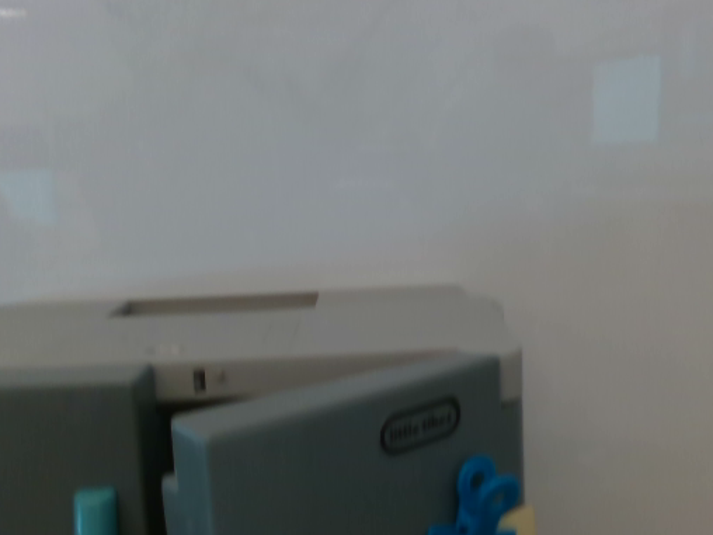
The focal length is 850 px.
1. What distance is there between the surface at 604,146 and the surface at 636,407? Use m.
0.160 metres.
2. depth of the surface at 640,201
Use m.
0.498 metres.
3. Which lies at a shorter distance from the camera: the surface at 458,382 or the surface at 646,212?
The surface at 458,382.
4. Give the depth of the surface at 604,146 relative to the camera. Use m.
0.493 metres.
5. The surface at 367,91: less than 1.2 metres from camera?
Yes.
